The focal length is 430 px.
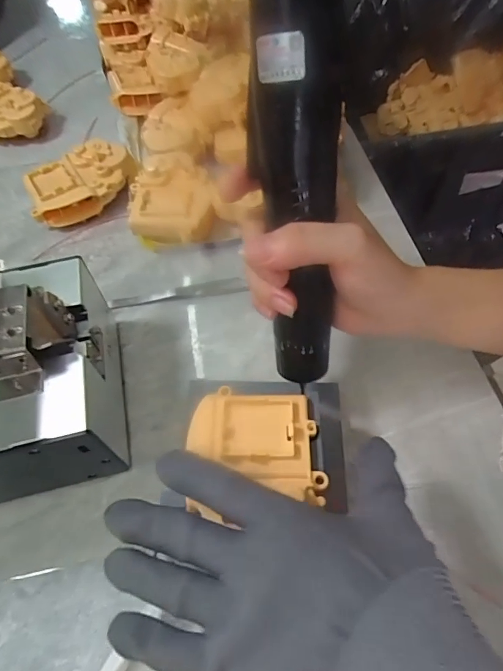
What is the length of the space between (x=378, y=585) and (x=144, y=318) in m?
0.264

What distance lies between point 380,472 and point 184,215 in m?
0.265

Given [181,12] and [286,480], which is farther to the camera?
[181,12]

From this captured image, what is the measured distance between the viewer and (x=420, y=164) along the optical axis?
0.640 m

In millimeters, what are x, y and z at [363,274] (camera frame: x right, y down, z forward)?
(56, -30, 215)

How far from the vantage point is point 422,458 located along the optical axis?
0.961 ft

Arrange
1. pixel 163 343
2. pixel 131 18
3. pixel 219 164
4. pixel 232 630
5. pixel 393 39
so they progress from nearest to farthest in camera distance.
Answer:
1. pixel 232 630
2. pixel 163 343
3. pixel 219 164
4. pixel 131 18
5. pixel 393 39

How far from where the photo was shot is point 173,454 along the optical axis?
0.734ft

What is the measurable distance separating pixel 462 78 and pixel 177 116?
0.732 m

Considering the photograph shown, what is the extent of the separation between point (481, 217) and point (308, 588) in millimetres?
762

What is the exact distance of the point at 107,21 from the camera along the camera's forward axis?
0.500 meters

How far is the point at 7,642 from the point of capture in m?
0.246

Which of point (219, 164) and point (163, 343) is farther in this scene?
point (219, 164)

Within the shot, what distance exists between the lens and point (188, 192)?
0.386 meters

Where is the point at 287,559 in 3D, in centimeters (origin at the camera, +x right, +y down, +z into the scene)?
(1.5, 9.0, 17.5)

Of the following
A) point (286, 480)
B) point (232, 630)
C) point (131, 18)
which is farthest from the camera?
point (131, 18)

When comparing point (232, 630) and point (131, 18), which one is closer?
point (232, 630)

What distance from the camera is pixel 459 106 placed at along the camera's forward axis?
34.28 inches

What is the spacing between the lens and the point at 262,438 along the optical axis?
0.791 ft

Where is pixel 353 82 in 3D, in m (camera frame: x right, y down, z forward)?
(0.212, -0.526, 0.902)

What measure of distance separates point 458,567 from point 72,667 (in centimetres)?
22.6

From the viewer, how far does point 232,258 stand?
1.282ft

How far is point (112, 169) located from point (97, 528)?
1.038 feet
